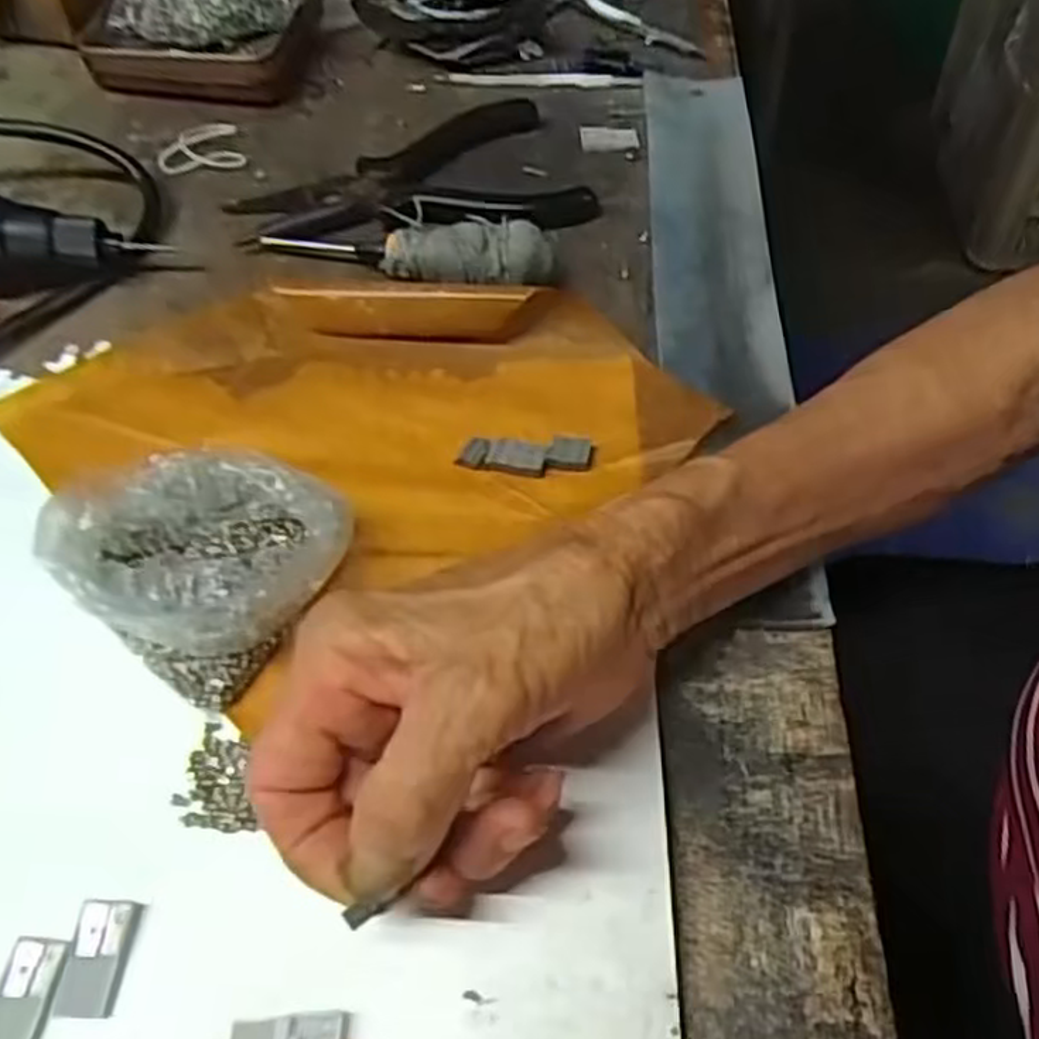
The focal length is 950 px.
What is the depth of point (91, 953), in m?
0.240
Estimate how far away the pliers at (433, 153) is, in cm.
43.3
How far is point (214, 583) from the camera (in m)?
0.268
